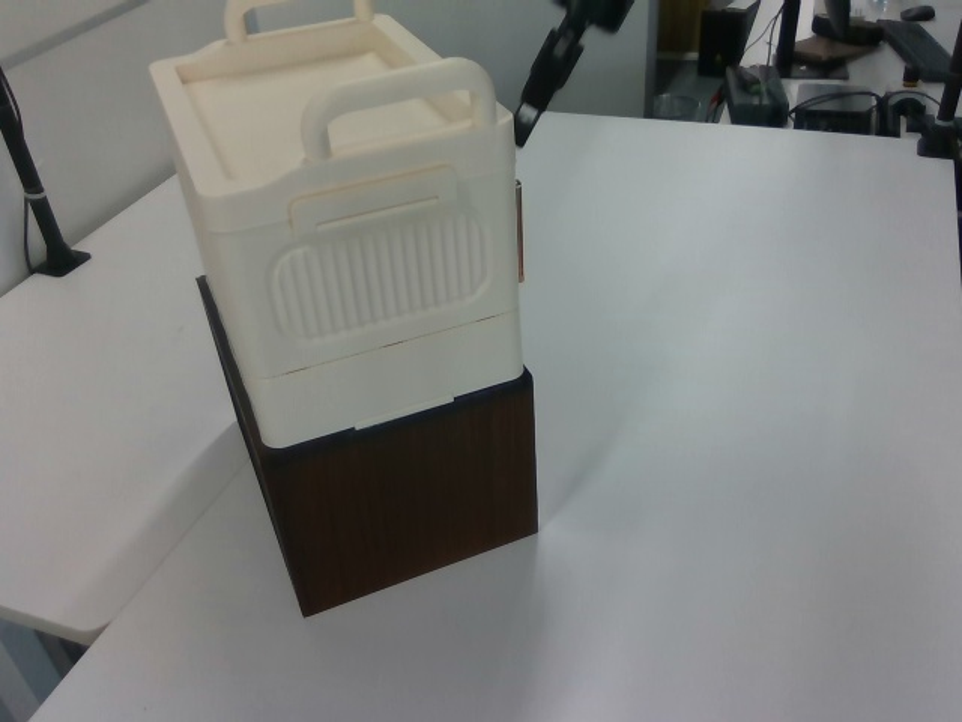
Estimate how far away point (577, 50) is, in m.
0.841
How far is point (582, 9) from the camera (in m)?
0.813
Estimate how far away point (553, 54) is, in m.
0.805
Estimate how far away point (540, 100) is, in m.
0.848
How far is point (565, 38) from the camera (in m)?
0.815
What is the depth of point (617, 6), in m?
0.819
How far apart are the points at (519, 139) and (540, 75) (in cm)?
7.2
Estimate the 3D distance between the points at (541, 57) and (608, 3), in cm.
7.7
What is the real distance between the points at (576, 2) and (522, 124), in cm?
11.8
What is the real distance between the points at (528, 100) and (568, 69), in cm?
4.6
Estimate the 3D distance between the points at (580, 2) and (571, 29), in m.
0.024
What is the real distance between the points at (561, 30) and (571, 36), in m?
0.011
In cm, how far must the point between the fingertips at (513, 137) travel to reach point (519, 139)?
1.0
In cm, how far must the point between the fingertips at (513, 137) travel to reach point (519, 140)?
1.0
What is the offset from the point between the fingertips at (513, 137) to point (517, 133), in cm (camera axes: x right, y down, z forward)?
0.4, -0.1, -1.4
